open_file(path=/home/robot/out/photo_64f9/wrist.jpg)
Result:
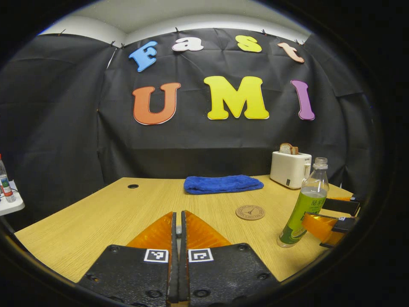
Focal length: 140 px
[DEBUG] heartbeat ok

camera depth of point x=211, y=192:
512 mm
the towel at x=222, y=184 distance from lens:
554 mm
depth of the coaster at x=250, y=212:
347 mm
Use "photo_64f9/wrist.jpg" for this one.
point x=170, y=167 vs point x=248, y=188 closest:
point x=248, y=188
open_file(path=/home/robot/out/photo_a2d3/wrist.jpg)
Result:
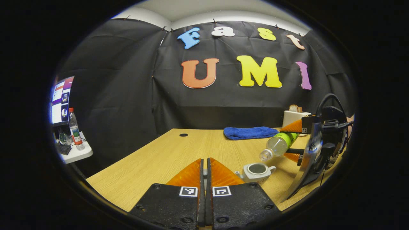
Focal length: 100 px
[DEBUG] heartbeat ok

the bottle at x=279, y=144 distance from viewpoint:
174 mm
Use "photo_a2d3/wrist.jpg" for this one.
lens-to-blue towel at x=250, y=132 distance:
540 mm
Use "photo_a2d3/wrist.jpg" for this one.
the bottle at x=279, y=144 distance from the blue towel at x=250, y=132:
382 mm
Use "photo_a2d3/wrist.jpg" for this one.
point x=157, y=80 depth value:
767 mm
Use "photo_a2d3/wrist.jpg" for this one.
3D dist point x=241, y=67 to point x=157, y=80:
697 mm
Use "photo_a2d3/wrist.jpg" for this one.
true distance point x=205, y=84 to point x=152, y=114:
525 mm
